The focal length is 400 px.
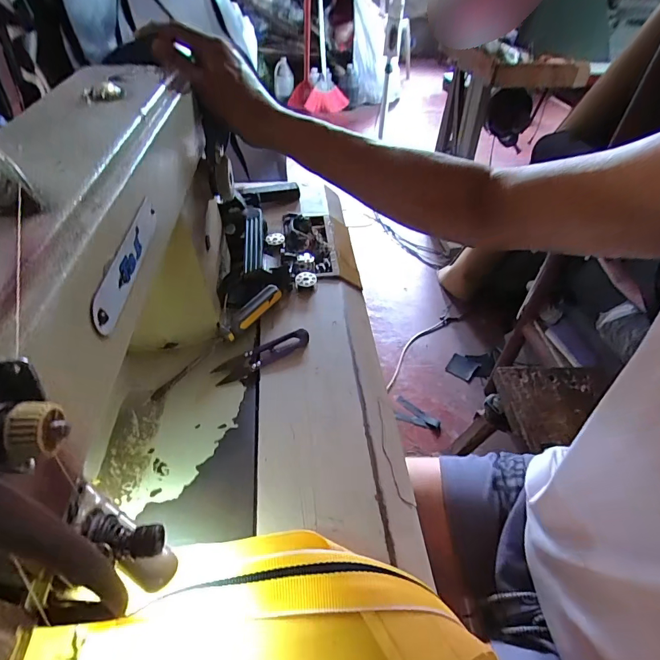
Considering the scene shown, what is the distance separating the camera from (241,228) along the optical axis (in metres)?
0.498

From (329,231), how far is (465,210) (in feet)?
0.676

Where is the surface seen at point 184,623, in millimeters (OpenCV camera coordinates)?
(-89, 179, 244)

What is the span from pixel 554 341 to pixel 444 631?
3.053ft

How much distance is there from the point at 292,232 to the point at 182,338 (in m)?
0.206

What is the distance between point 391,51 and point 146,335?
2161mm

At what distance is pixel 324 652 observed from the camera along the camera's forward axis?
236mm

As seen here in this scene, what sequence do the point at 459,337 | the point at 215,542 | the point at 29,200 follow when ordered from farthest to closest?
the point at 459,337
the point at 215,542
the point at 29,200

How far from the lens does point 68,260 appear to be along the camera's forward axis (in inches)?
6.37

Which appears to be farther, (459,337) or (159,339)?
(459,337)

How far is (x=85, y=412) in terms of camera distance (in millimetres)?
346

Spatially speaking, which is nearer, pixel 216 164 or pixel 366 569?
pixel 366 569

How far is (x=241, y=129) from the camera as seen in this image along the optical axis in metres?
0.451

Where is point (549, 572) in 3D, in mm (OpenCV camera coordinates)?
(191, 211, 347)

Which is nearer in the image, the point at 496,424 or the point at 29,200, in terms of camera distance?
the point at 29,200

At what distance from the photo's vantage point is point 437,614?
239 mm

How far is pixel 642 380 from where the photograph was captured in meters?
0.263

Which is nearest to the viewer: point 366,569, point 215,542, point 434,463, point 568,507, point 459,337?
point 366,569

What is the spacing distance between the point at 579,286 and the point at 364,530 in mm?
883

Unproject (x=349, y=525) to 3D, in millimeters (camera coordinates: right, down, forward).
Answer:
(14, 142, 289)

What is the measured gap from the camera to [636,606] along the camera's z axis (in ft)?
0.852

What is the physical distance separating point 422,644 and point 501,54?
1.554 metres

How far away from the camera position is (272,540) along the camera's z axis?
0.275 meters
